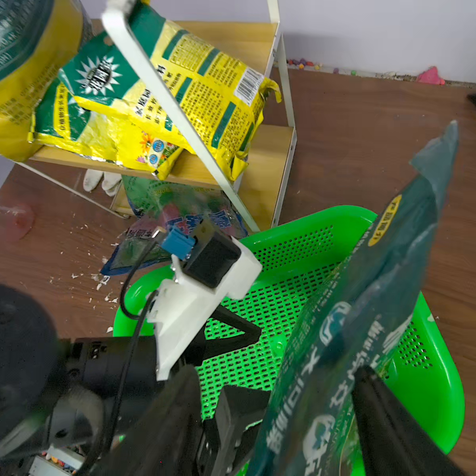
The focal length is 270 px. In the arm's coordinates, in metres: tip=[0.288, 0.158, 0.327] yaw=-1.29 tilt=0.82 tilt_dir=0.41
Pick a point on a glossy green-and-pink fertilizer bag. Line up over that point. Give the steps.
Glossy green-and-pink fertilizer bag: at (303, 442)
Where the gripper would land: (305, 348)
Offset right in the image ≈ 0.008 m
Offset up in the image ≈ -0.014 m
Image right, in the arm's axes = (cos(yaw), sin(yaw)) = (cos(-1.29), sin(-1.29)) = (0.277, -0.961)
Image up, in the arm's axes = (-sin(yaw), cos(yaw)) = (0.961, 0.277)
Move = offset right × image right + offset up × image up = 0.008 × (0.277, -0.961) + (-0.014) × (0.961, 0.277) = (-0.011, -0.012) m
New position = tip + move = (0.288, 0.158) + (-0.011, -0.012) = (0.277, 0.146) m
Distance to move = √((-0.011)² + (-0.012)²) = 0.016 m
Lined up already (within 0.02 m)? 0.016 < 0.02, so yes
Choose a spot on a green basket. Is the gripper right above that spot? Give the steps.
Green basket: at (300, 248)
Where the gripper would land: (305, 348)
Offset right in the image ≈ -0.001 m
Offset up in the image ≈ 0.121 m
Image right, in the arm's axes = (cos(yaw), sin(yaw)) = (cos(-1.29), sin(-1.29)) = (0.277, -0.961)
Image up, in the arm's axes = (-sin(yaw), cos(yaw)) = (0.961, 0.277)
Move = offset right × image right + offset up × image up = -0.001 × (0.277, -0.961) + 0.121 × (0.961, 0.277) = (0.116, 0.034) m
New position = tip + move = (0.288, 0.158) + (0.116, 0.034) = (0.404, 0.192) m
Distance to move = √(0.116² + 0.034²) = 0.121 m
Lined up (within 0.02 m)? 0.121 ≥ 0.02, so no
